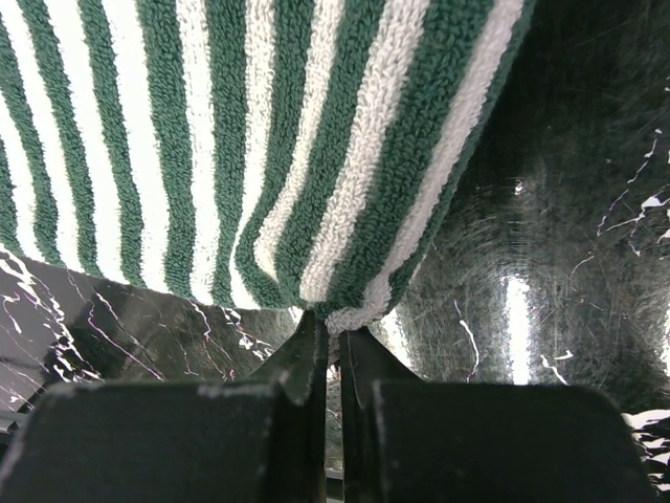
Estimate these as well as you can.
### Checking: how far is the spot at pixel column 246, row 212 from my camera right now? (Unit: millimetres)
The range from the camera to the spot at pixel column 246, row 212 is 130 mm.

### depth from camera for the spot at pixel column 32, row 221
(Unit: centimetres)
From the lens, the spot at pixel column 32, row 221 is about 15.7 cm away.

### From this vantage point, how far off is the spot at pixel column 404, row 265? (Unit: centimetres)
The camera is separated from the spot at pixel column 404, row 265 by 11.3 cm.

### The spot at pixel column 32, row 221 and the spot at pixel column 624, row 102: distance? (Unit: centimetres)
Between the spot at pixel column 32, row 221 and the spot at pixel column 624, row 102, the distance is 19.6 cm.

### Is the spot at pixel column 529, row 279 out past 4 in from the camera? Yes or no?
Yes.

